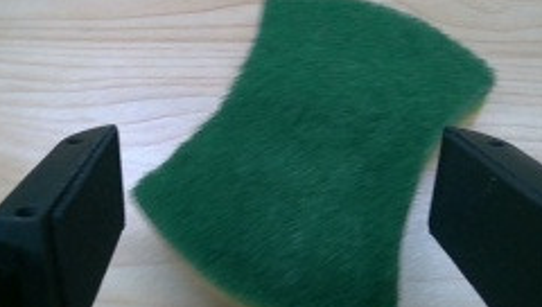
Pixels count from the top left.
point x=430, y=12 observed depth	191mm
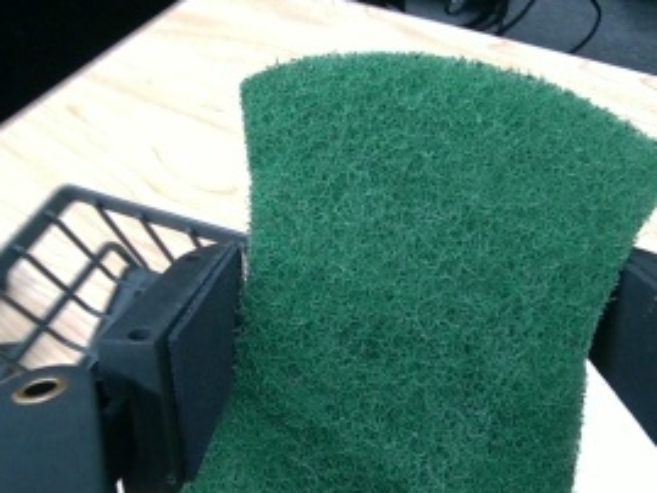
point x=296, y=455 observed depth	86mm
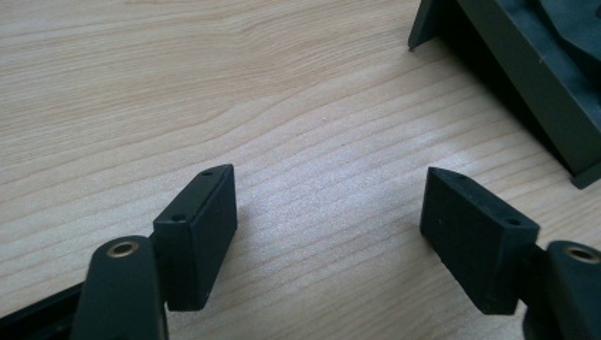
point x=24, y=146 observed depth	123mm
